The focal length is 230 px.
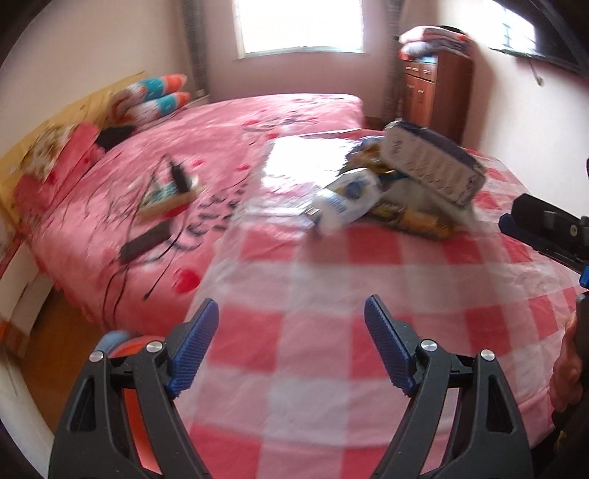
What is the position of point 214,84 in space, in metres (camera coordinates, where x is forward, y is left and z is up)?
(2.258, 0.981, 1.993)

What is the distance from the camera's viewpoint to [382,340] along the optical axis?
8.6cm

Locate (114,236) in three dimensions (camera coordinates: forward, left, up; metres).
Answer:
(0.448, 0.452, 0.010)

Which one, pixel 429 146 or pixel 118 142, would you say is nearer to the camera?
pixel 429 146

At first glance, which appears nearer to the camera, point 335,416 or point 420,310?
point 335,416

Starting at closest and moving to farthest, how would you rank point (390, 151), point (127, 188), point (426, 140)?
1. point (426, 140)
2. point (390, 151)
3. point (127, 188)

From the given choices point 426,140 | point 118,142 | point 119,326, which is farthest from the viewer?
point 118,142

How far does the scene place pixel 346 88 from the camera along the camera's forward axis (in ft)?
6.738

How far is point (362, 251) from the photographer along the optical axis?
0.225 meters

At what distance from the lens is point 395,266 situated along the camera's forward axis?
0.206 meters

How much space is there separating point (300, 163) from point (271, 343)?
30.0cm

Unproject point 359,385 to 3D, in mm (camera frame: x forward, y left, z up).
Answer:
(135, -49, -106)

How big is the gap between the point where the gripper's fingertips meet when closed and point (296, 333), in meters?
0.057

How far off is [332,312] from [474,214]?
0.260 m

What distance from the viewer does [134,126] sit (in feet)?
4.315

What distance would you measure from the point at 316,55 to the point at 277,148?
234.3cm

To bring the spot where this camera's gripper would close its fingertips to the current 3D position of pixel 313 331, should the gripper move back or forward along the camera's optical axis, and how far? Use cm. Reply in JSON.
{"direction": "forward", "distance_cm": 4.0}

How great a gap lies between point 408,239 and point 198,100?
2.650 meters

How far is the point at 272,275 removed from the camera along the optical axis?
21.4cm

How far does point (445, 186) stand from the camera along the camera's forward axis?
0.217 meters

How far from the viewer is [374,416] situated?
0.115m

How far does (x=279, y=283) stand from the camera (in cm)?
20.7

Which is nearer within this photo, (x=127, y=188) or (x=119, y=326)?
(x=119, y=326)

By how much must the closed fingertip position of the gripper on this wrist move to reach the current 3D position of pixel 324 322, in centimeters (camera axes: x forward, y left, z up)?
(4.5, -2.8, -3.3)

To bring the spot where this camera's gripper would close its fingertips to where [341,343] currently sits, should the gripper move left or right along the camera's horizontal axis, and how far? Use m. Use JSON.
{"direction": "right", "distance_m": 0.040}

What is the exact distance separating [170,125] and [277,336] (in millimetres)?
1616

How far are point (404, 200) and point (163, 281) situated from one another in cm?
37.4
